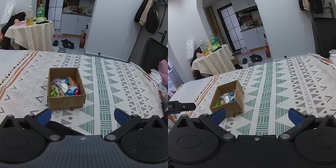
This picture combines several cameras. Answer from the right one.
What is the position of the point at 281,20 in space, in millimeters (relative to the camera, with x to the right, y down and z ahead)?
(484, -1083, 1338)

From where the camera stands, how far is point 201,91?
0.874 m

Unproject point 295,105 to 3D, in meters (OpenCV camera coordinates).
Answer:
(0.201, 0.098, 0.410)

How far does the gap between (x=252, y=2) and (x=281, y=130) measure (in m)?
3.113

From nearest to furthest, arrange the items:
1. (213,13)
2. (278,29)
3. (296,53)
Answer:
(278,29), (296,53), (213,13)

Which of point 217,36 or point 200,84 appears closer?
point 200,84

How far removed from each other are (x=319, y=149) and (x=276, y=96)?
0.479m

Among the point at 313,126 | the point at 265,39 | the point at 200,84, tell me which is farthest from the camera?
the point at 265,39

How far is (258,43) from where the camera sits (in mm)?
2799

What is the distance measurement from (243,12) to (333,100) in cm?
334.8

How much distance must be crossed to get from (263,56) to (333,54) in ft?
6.028

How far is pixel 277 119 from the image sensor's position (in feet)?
1.282

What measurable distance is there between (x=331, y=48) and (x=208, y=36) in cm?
211.0

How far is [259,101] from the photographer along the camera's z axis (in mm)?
520

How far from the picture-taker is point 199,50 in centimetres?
138.8

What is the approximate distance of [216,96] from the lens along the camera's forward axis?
1.840 feet

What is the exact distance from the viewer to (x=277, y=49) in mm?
1692

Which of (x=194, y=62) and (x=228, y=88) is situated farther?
(x=194, y=62)

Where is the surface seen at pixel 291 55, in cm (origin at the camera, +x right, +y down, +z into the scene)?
(75.4, -54.9, 170.0)

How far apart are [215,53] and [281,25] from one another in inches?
46.39

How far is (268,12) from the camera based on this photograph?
50.58 inches

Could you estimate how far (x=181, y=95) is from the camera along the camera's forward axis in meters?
1.008

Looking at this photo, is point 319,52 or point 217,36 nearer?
point 319,52
